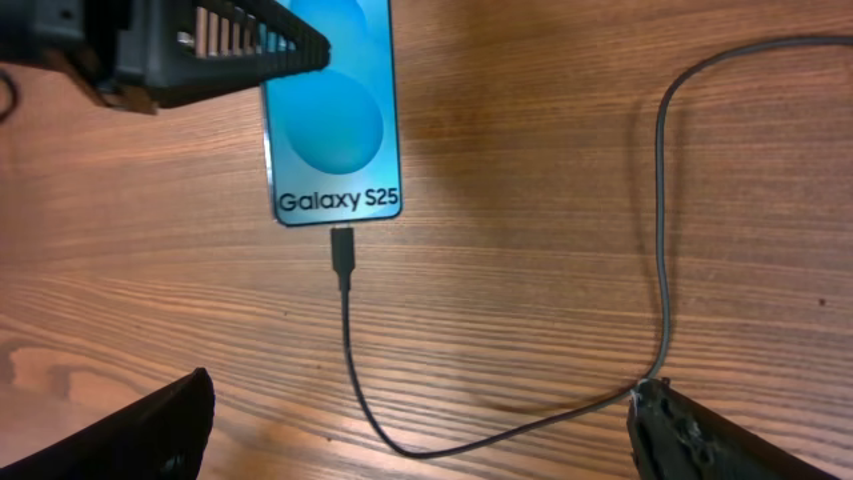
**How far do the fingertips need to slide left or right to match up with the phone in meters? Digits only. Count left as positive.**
+0.047

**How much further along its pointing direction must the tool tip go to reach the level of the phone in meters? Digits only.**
0.149

